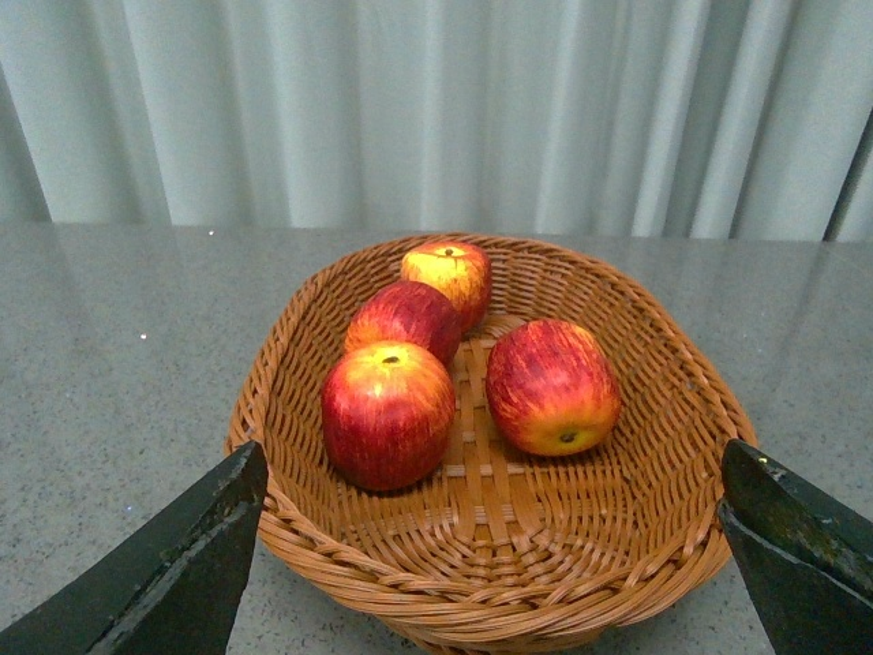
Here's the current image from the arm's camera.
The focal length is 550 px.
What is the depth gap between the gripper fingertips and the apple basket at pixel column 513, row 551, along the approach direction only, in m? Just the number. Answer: 0.088
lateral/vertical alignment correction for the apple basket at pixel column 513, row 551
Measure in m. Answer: right 0.027, down 0.140
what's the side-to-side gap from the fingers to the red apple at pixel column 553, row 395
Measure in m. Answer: right 0.049
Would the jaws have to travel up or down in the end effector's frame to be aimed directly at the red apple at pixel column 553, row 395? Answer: down
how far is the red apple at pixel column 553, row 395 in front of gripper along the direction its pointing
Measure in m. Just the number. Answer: 0.139
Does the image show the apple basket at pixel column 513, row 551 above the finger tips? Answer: no
